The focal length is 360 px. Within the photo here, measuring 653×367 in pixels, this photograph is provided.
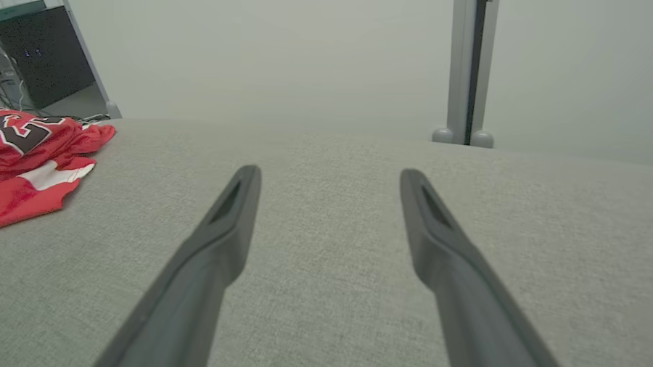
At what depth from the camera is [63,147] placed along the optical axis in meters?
0.423

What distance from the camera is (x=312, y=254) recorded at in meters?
0.262

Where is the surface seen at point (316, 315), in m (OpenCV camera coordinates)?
(-0.006, 0.080, 0.222)

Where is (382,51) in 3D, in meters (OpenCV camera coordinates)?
(0.102, -0.246, 0.637)

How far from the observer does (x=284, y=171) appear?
0.369 meters

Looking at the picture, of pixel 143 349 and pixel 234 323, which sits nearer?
pixel 143 349

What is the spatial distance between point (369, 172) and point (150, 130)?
0.361 meters

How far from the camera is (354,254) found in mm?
258

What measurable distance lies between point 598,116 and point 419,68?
301 millimetres

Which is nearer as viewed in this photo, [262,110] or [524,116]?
[524,116]

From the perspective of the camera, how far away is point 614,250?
0.236 meters

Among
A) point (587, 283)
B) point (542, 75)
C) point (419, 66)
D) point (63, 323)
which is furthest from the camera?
point (419, 66)

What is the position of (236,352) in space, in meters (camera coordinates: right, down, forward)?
(-0.052, 0.096, 0.209)

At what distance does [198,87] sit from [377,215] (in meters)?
0.740

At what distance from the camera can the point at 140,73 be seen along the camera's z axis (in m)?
0.941

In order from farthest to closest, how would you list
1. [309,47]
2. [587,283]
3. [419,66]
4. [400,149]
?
[309,47] → [419,66] → [400,149] → [587,283]

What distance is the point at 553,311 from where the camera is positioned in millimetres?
204

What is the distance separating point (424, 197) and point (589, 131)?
0.633 meters

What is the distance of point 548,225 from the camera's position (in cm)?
26.3

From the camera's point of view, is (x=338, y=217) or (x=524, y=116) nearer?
(x=338, y=217)

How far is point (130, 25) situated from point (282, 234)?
0.851 metres

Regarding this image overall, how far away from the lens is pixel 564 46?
0.515 metres

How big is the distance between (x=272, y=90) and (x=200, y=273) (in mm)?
757
